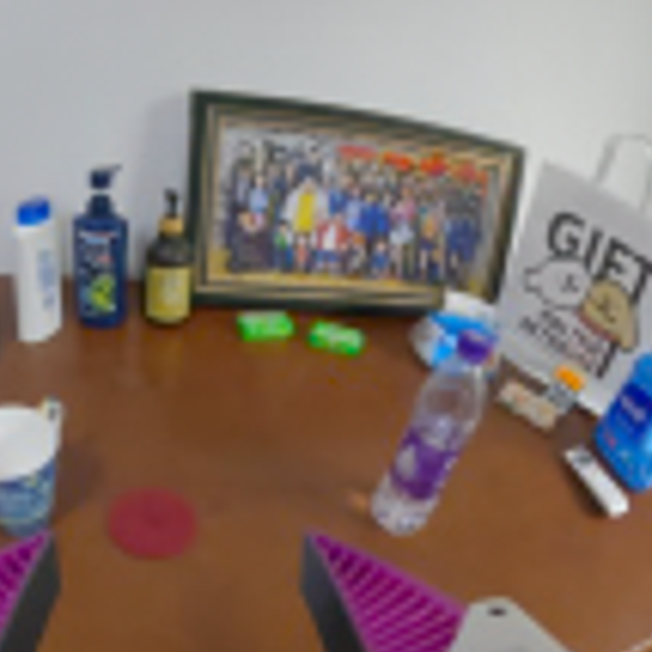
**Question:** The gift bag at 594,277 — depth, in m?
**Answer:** Roughly 0.790 metres.

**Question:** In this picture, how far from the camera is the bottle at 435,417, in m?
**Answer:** Roughly 0.467 metres.

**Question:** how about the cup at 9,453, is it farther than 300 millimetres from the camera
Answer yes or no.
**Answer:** Yes.

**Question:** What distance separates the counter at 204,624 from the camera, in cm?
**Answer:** Roughly 40.4 centimetres.

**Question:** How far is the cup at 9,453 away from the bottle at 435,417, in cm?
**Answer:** Roughly 39.6 centimetres.

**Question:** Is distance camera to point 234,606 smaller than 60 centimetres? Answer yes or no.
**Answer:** Yes.

